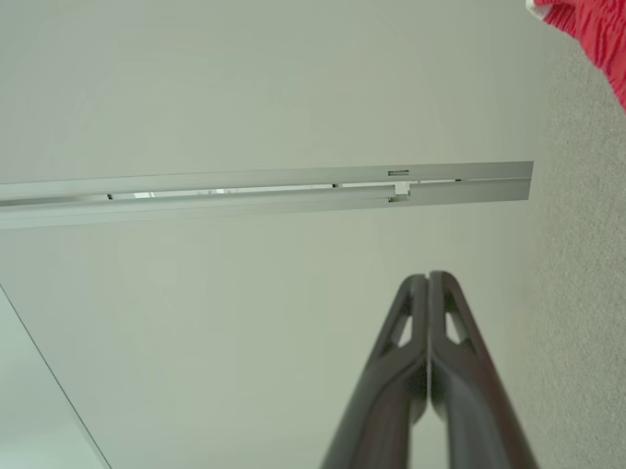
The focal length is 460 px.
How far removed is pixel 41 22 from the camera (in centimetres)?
75.5

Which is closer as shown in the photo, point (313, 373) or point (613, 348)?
point (613, 348)

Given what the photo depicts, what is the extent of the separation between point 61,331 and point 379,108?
0.83 meters

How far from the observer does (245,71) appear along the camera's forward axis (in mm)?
735

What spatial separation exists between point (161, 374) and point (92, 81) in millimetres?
644

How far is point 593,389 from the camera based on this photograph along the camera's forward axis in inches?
9.97

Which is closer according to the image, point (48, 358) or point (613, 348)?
point (613, 348)

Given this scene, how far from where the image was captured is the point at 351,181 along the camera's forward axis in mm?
797

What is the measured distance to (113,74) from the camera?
77.5 cm

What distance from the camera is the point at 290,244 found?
0.88 m

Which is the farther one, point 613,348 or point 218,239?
point 218,239

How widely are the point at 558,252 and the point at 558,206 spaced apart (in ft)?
0.11

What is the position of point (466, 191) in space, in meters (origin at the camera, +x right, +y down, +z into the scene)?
(0.269, -0.077, 0.772)

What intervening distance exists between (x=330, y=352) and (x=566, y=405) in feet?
2.43

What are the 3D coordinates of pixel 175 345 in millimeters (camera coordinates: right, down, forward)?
(-291, 244, 1059)

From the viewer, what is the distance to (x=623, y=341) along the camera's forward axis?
21.5 centimetres

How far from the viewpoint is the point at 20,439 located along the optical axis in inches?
50.31

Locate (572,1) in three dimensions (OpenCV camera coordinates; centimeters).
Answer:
(9.7, -8.9, 15.8)

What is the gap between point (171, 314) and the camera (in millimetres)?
1014

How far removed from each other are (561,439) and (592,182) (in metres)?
0.20

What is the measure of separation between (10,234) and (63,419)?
1.783 ft

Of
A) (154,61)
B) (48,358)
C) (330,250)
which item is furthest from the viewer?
(48,358)

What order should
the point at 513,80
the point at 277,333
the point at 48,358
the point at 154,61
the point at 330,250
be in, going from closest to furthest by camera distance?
the point at 513,80, the point at 154,61, the point at 330,250, the point at 277,333, the point at 48,358
